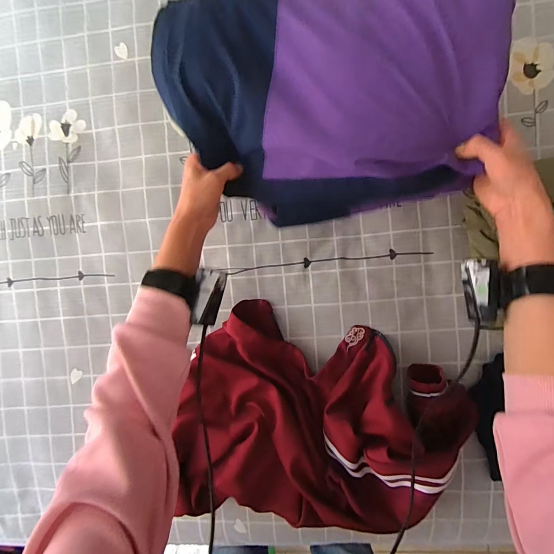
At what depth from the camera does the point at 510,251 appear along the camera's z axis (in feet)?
1.223

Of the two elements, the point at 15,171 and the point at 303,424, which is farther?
the point at 15,171

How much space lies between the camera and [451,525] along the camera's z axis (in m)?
0.601

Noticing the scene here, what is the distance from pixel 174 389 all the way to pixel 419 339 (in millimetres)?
414

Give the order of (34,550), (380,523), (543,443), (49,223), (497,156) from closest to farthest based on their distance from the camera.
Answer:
1. (34,550)
2. (543,443)
3. (497,156)
4. (380,523)
5. (49,223)

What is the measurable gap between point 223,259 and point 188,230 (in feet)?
0.619

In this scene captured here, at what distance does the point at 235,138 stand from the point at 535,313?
387mm

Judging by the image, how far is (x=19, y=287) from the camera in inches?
25.11

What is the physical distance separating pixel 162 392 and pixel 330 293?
1.075 feet

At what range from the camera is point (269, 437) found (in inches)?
21.76

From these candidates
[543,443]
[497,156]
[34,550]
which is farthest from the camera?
[497,156]

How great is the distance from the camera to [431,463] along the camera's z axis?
518 millimetres

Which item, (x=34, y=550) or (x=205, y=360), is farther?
(x=205, y=360)

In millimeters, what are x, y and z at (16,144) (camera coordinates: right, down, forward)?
(-499, -254, 630)

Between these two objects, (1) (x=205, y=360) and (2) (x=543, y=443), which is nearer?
(2) (x=543, y=443)

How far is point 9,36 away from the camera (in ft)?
2.054

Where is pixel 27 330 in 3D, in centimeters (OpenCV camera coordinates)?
(-48.2, 10.3, 63.6)

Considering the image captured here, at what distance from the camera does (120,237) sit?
0.612m

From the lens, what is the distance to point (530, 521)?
25.7cm

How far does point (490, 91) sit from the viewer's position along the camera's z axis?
35.8 centimetres

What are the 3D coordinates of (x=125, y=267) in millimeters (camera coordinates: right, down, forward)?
(-284, -18, 616)

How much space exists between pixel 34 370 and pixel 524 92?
1.005 m

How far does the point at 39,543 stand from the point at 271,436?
1.180 feet
